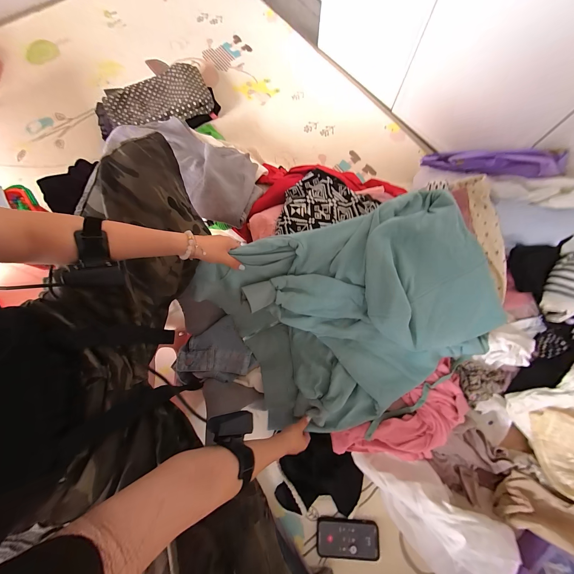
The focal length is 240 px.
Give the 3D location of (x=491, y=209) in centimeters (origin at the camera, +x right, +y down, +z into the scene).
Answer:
(47.2, -17.8, 55.9)

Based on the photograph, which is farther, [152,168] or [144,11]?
[144,11]

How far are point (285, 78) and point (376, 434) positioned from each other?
130.4 centimetres

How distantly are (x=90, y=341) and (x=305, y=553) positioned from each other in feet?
2.267

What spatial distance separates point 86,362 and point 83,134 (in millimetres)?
1133

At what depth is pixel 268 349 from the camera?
639 millimetres

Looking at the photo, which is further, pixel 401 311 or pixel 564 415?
pixel 564 415

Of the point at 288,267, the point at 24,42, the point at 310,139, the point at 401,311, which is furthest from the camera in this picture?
the point at 24,42

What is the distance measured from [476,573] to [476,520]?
4.51 inches

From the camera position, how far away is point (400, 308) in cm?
45.1

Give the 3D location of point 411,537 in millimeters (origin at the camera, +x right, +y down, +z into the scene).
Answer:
(293, 590, 570)

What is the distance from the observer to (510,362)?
597mm

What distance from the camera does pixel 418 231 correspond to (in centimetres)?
46.6

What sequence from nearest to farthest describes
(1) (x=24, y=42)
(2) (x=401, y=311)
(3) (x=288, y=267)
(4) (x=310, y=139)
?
(2) (x=401, y=311) → (3) (x=288, y=267) → (4) (x=310, y=139) → (1) (x=24, y=42)

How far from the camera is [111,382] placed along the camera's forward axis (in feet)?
1.128

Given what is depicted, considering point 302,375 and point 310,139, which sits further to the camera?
point 310,139

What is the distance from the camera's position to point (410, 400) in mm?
565

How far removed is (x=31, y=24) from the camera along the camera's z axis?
44.06 inches

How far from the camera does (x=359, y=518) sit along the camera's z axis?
606 millimetres

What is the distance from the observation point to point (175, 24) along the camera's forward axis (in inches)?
46.51

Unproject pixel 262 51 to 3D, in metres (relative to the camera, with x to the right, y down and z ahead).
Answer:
(-0.108, -1.035, 1.064)

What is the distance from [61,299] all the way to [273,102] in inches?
40.45

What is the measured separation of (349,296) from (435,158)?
18.68 inches
